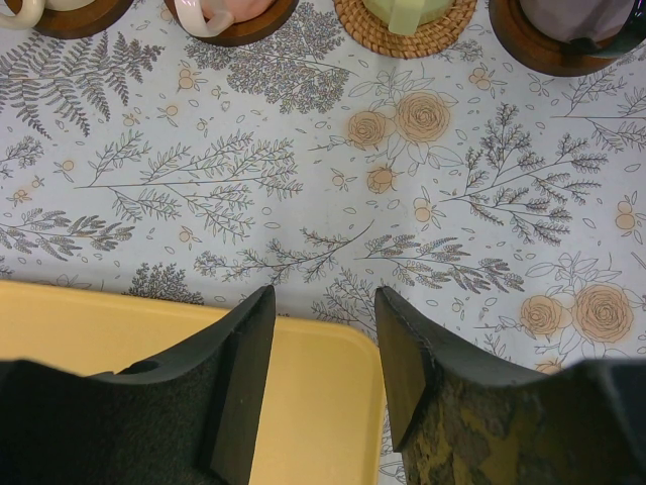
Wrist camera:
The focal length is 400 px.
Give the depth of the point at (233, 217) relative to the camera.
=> About 11.1 inches.
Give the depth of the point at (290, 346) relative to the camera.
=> About 10.5 inches.
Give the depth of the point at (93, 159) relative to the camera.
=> About 11.5 inches.
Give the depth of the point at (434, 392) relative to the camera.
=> About 2.8 inches.
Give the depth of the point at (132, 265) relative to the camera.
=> About 11.1 inches.
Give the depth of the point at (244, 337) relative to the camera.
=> About 3.8 inches.
